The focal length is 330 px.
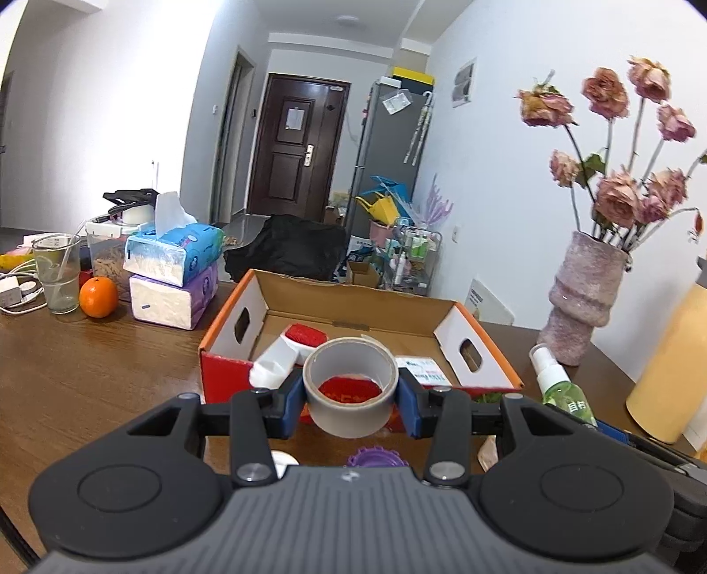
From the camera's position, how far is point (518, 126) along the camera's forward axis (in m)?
1.216

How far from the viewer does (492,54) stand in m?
1.430

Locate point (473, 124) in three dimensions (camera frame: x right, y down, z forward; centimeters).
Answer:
(72.7, -101.9, 170.3)

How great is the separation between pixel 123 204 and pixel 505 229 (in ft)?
4.460

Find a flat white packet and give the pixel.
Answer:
[422, 371]

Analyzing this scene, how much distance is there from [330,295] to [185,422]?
1.376ft

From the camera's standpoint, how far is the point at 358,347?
152 mm

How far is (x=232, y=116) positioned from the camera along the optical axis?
332.7cm

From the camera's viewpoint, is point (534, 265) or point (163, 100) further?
point (163, 100)

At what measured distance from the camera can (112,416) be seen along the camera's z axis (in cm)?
24.3

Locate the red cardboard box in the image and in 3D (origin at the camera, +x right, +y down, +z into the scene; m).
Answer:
[446, 309], at (0.151, 0.024, 0.515)

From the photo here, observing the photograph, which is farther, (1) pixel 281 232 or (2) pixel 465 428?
(1) pixel 281 232

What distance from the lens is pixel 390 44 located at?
3.316 meters

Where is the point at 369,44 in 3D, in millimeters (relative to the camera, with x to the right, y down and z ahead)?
(228, -3292, 3447)

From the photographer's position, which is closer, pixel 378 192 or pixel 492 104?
pixel 492 104

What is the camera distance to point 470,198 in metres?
1.694

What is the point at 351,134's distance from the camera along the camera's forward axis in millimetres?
4174

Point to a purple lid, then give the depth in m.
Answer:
(376, 457), 0.263 m

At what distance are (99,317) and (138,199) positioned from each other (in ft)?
0.592

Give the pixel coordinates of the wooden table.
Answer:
(89, 366)

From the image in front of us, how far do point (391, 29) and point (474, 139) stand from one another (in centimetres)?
241.2
